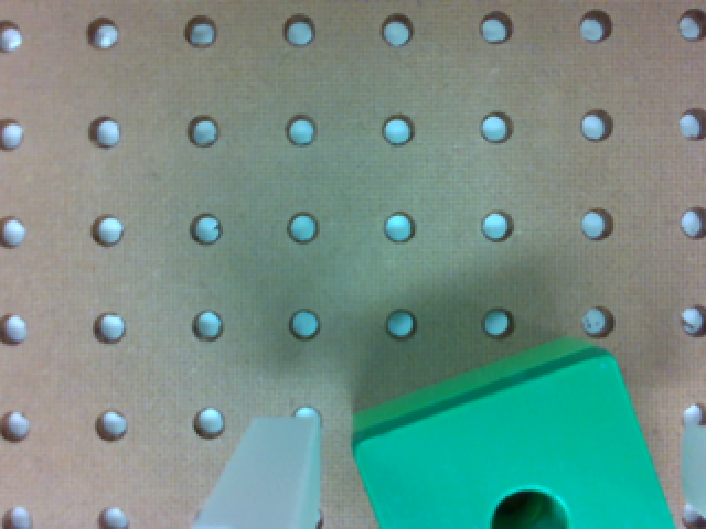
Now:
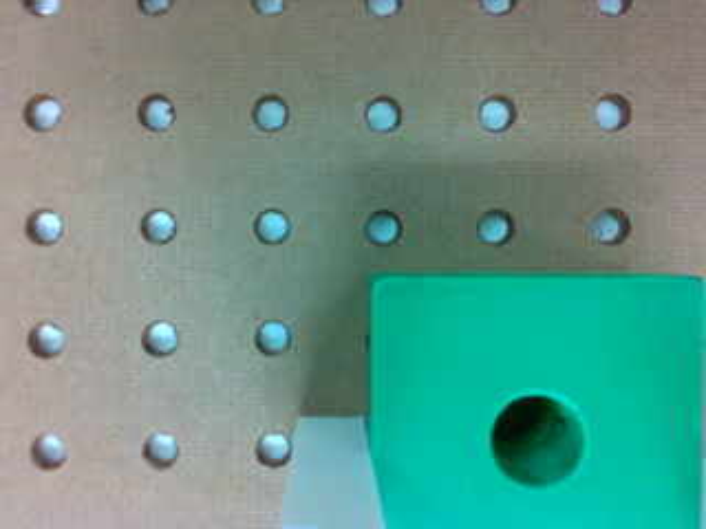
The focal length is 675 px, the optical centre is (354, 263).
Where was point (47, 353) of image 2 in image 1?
[112, 437]
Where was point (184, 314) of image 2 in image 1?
[229, 401]
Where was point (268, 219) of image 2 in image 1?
[301, 317]
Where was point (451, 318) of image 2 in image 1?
[462, 419]
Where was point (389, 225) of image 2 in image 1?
[406, 321]
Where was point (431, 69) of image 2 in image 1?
[440, 189]
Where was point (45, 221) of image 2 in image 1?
[109, 322]
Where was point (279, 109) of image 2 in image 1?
[310, 223]
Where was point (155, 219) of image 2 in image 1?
[204, 318]
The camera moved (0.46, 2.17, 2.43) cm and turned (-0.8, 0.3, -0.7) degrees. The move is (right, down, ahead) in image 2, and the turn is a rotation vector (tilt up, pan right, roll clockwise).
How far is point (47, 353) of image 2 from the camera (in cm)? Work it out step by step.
Match in image 1: (112, 437)
Lens distortion: small
Without the rotation = (112, 437) rotated by (0.8, -0.3, 0.7) degrees = (107, 424)
Shift in y = 424 − 353 = 71 px
Pixels from centre = 424 − 263 = 161 px
Depth = (focal length × move down − pixels from centre × move ahead) / shift = (675 × 2.17 − 161 × 2.43) / 71 = (1464.75 − 391.23) / 71 = 1073.52 / 71 = 15.1 cm
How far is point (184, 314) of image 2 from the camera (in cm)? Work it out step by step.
Match in image 1: (229, 401)
Lens distortion: small
Without the rotation = (229, 401) rotated by (0.8, -0.3, 0.7) degrees = (224, 390)
Shift in y = 390 − 314 = 76 px
Pixels from centre = 390 − 263 = 127 px
Depth = (focal length × move down − pixels from centre × move ahead) / shift = (675 × 2.17 − 127 × 2.43) / 76 = (1464.75 − 308.61) / 76 = 1156.14 / 76 = 15.2 cm
